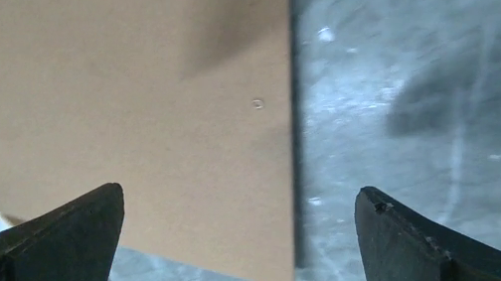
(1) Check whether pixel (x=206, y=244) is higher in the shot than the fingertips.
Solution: No.
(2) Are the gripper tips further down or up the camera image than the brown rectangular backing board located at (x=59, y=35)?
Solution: The gripper tips are further down in the camera image.
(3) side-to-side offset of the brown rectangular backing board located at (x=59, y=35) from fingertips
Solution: Something like 86 mm to the left.
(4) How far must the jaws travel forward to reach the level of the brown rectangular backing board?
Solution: Roughly 84 mm.
